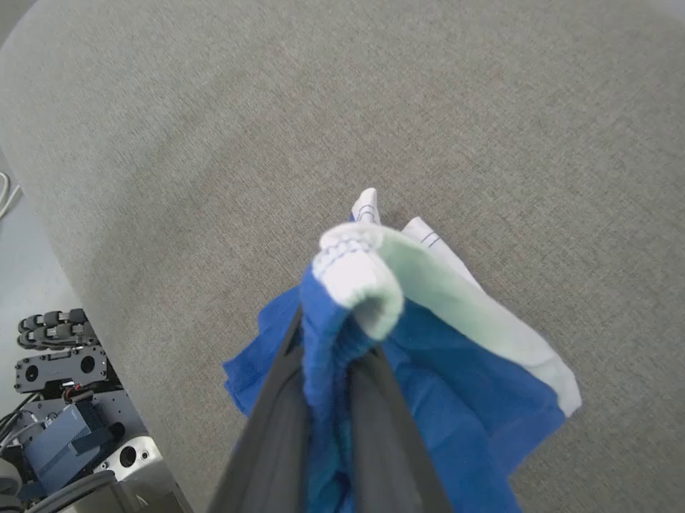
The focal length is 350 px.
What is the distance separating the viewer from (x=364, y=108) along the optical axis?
0.247 meters

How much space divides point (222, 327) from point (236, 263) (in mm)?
44

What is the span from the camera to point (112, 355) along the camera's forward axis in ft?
0.880

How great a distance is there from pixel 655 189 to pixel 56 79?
19.94 inches

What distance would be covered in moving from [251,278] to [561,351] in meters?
0.187

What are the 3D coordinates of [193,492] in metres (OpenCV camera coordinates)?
(-0.102, 0.162, 0.234)

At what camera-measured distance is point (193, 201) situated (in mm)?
258

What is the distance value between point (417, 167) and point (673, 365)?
17.6cm

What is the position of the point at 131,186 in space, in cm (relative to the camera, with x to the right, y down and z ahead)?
(-17.2, -5.7, 27.9)

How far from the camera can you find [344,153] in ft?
0.787

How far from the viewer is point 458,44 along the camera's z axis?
0.833 ft

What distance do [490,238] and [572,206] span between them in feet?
0.170

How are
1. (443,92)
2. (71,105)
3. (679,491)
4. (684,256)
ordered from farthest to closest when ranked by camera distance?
(71,105) → (443,92) → (684,256) → (679,491)

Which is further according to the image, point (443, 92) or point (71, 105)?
point (71, 105)

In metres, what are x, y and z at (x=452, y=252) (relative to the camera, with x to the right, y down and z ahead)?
(0.065, -0.002, 0.211)

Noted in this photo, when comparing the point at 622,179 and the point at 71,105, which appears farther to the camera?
the point at 71,105

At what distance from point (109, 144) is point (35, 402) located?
46.5 centimetres

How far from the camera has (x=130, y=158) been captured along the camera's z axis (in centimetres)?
28.4

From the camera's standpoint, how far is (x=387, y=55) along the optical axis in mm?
258

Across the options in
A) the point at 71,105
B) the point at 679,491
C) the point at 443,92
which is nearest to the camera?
the point at 679,491

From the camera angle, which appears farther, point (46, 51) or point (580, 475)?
point (46, 51)

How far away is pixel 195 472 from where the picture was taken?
23.2 centimetres

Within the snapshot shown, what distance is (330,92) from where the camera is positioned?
25.5 centimetres
